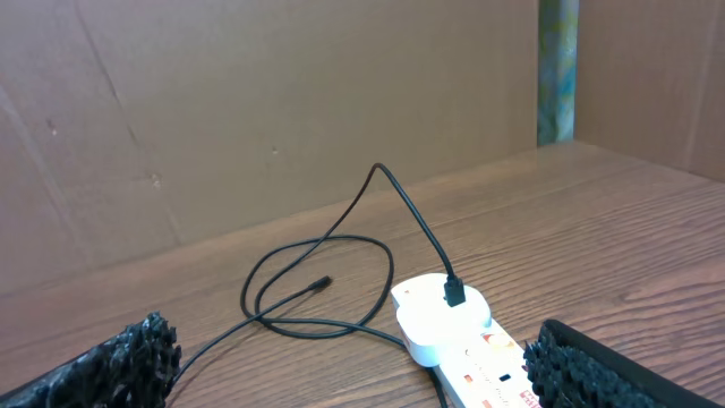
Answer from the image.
Comparing how far the spot at (151, 376) and the spot at (517, 188) are from the camera, the farther is the spot at (517, 188).
The camera's distance to the spot at (317, 253) comes out to 49.9 centimeters.
How much farther the spot at (283, 137) is than the spot at (365, 330) from the camera: 23.7 centimeters.
Measured from the camera, the spot at (460, 252) sits behind the spot at (671, 348) by 16.4 centimeters.
From the spot at (517, 188) to the spot at (283, 137) it is 36.7 centimeters.
The distance from the spot at (151, 376) to the spot at (460, 252) is 39.1 centimeters.
